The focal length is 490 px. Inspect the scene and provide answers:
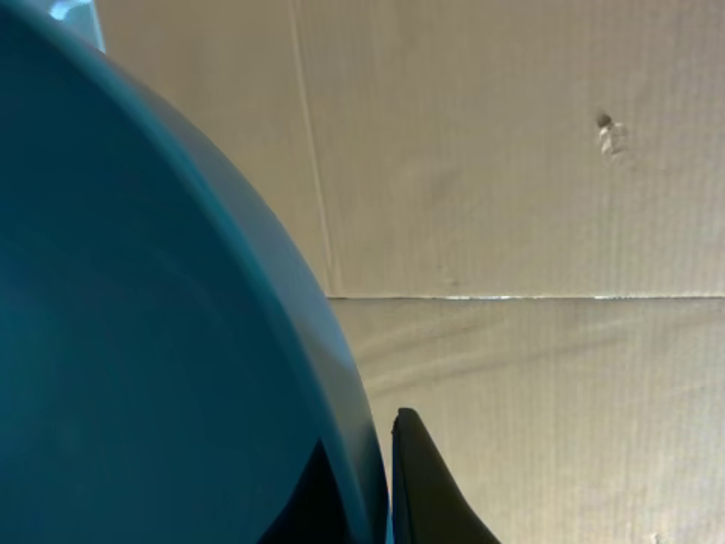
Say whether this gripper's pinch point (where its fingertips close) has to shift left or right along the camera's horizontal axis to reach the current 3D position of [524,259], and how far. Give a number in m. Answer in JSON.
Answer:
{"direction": "right", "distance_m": 0.109}

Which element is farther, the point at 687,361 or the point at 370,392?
the point at 370,392

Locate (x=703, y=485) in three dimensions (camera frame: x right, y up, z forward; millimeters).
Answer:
(250, -157, 349)

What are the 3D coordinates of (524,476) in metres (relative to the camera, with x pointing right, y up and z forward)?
(0.132, -0.166, 0.393)

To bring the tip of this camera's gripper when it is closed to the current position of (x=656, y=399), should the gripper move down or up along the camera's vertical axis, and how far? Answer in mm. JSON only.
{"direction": "down", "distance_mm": 56}

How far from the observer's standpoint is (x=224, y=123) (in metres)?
0.369

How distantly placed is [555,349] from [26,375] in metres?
0.319

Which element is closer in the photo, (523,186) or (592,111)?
(592,111)

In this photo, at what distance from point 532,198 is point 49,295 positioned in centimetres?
28.1

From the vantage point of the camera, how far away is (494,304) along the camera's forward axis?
13.91 inches

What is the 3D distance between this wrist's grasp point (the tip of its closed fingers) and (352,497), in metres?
0.031

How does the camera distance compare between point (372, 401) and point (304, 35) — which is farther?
point (372, 401)

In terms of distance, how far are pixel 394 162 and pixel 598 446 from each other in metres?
0.262

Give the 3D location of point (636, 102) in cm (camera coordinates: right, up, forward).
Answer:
(16.4, 10.1, 28.5)

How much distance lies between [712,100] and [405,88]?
18.1cm

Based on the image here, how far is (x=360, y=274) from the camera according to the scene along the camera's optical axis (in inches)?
14.89

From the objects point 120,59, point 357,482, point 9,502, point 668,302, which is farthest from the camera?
point 120,59

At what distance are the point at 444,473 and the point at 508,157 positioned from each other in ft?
0.925

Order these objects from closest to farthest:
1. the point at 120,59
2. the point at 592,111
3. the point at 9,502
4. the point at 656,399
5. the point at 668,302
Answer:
the point at 9,502 < the point at 592,111 < the point at 668,302 < the point at 656,399 < the point at 120,59

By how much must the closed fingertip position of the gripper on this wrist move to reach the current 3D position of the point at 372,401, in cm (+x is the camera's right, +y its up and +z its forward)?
(0.6, -7.5, 32.0)

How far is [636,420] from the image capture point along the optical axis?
0.349 m

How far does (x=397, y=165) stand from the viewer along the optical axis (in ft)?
1.119

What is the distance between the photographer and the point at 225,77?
0.357m

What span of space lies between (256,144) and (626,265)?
0.898 feet

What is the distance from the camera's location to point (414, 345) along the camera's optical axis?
385 millimetres

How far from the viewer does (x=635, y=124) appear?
0.289 metres

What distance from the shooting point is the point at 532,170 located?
315 millimetres
